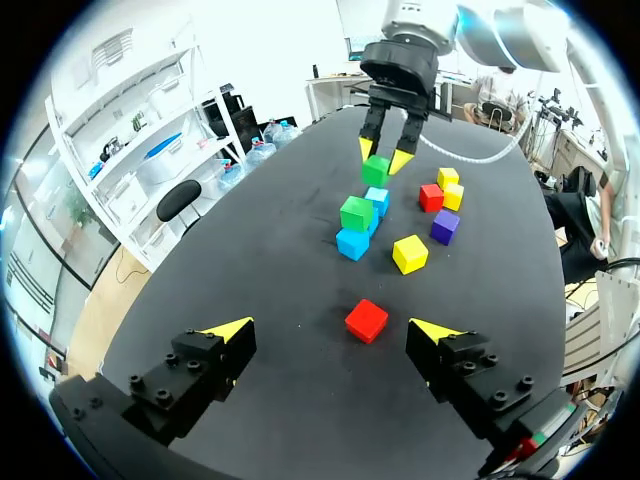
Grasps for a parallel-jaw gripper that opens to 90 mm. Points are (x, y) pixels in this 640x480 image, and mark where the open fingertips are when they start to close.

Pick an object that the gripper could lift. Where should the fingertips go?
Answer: [[428, 223], [459, 241]]

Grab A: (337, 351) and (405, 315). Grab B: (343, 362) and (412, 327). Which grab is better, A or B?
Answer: A

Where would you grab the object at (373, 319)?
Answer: [[346, 311], [387, 339]]

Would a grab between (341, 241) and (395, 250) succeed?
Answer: No

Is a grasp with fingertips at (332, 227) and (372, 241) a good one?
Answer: Yes

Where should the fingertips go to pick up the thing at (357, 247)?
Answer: [[330, 220], [383, 235]]

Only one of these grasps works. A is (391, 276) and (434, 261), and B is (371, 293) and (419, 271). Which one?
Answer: A

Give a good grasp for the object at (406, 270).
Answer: [[387, 270], [429, 250]]

